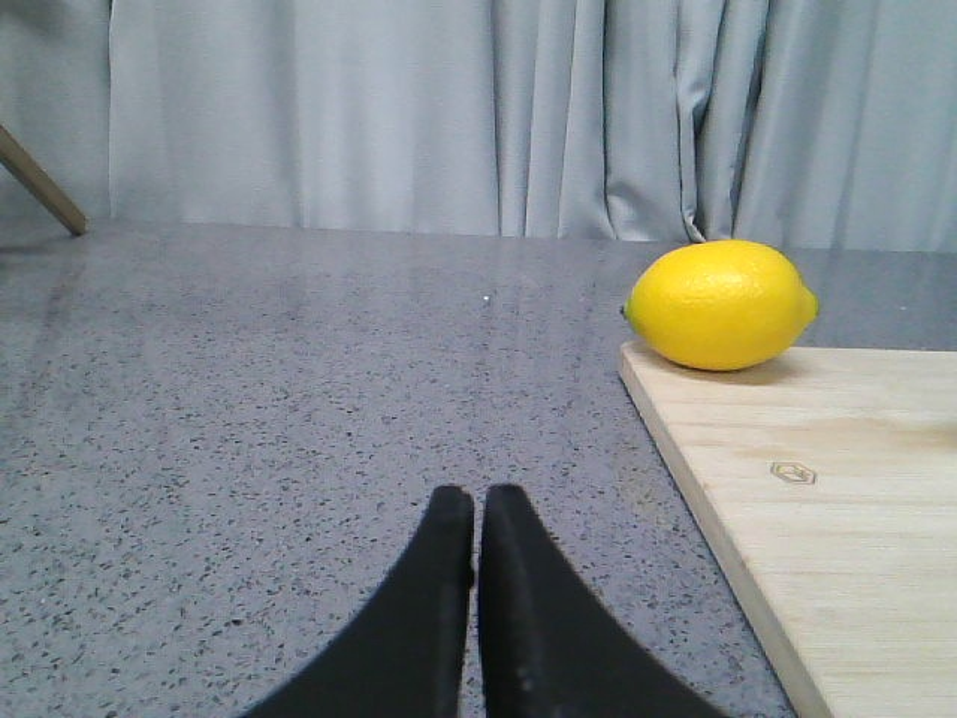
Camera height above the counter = 17.0cm
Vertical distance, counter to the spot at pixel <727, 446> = 1.9cm
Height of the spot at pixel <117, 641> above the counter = 0.0cm
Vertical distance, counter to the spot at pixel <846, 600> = 1.9cm
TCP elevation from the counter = 9.8cm
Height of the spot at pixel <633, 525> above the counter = 0.0cm
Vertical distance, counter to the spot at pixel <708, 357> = 3.4cm
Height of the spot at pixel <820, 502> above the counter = 1.8cm
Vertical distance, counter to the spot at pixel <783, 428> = 1.9cm
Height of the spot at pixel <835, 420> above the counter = 1.8cm
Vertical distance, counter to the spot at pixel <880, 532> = 1.9cm
